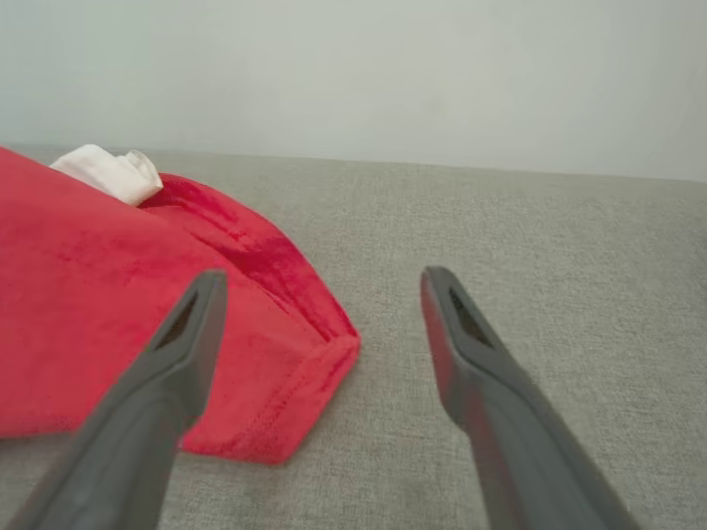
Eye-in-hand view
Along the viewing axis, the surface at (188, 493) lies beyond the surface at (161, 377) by 3.5 inches.
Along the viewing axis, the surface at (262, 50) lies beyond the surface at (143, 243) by 13.0 inches.
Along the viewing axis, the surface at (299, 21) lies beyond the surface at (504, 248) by 8.6 inches.
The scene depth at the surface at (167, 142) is 23.7 inches.
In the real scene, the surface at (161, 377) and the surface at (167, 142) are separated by 23.0 inches, point to point.
